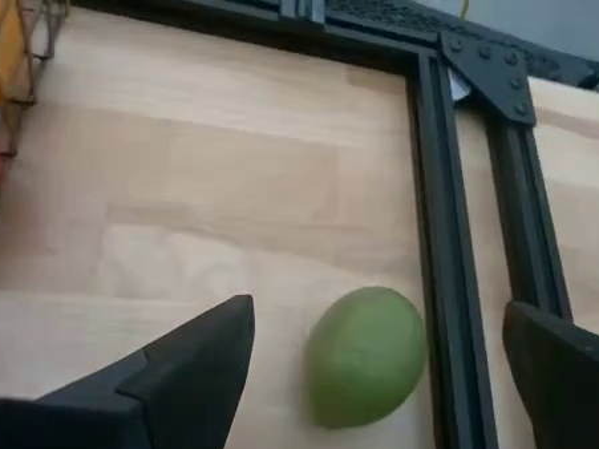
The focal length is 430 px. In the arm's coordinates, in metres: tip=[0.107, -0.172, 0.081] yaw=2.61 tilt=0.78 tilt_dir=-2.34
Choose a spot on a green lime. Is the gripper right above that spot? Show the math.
Green lime: pixel (365, 355)
Where the gripper would land: (336, 348)
Error right in the image ≈ 0.011 m
Error up in the image ≈ -0.003 m
Image right, in the arm's axes = (cos(yaw), sin(yaw)) = (cos(2.61), sin(2.61)) = (-0.862, 0.507)
Image up, in the arm's axes = (-sin(yaw), cos(yaw)) = (-0.507, -0.862)
Move = error right × image right + error up × image up = 0.011 × (-0.862, 0.507) + (-0.003) × (-0.507, -0.862) = (-0.008, 0.008) m
Goal = tip + move = (0.107, -0.172) + (-0.008, 0.008) = (0.099, -0.164) m
Distance to move = √((-0.008)² + 0.008²) = 0.011 m
Lined up (within 0.02 m)? 0.011 < 0.02, so yes
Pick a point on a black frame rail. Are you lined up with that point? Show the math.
Black frame rail: pixel (449, 266)
Where the gripper would land: (336, 348)
Error right in the image ≈ 0.062 m
Error up in the image ≈ 0.046 m
Image right, in the arm's axes = (cos(yaw), sin(yaw)) = (cos(2.61), sin(2.61)) = (-0.862, 0.507)
Image up, in the arm's axes = (-sin(yaw), cos(yaw)) = (-0.507, -0.862)
Move = error right × image right + error up × image up = 0.062 × (-0.862, 0.507) + 0.046 × (-0.507, -0.862) = (-0.077, -0.008) m
Goal = tip + move = (0.107, -0.172) + (-0.077, -0.008) = (0.030, -0.180) m
Distance to move = √((-0.077)² + (-0.008)²) = 0.077 m
Lined up (within 0.02 m)? 0.077 ≥ 0.02, so no
